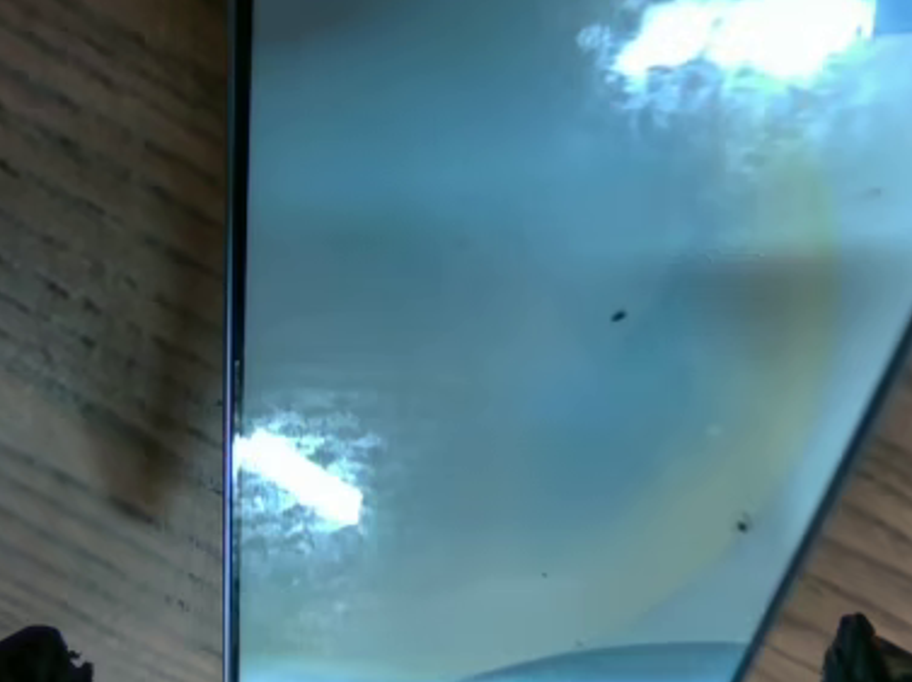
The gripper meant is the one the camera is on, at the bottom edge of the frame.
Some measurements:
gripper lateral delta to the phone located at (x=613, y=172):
17 millimeters right
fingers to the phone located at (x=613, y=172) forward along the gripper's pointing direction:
11 millimeters
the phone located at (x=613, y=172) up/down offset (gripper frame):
57 millimeters up
